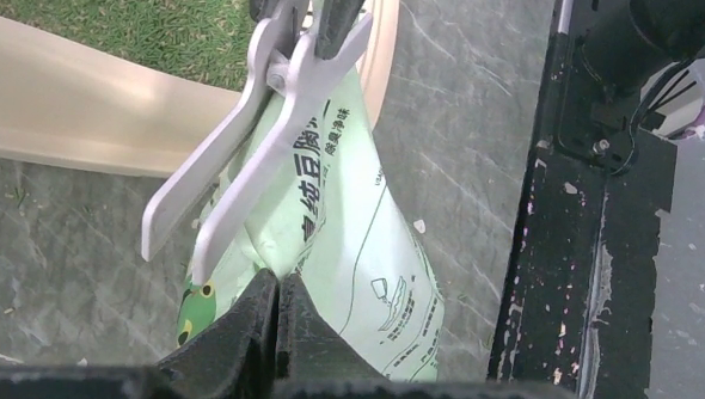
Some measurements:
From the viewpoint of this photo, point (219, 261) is 13.9 cm away.
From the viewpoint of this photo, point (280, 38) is 14.9 cm away.
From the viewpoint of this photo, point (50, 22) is 34.2 cm away.
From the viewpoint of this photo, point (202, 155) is 13.8 cm away.
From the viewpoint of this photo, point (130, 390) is 3.2 cm away.
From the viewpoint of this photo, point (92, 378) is 3.2 cm away.
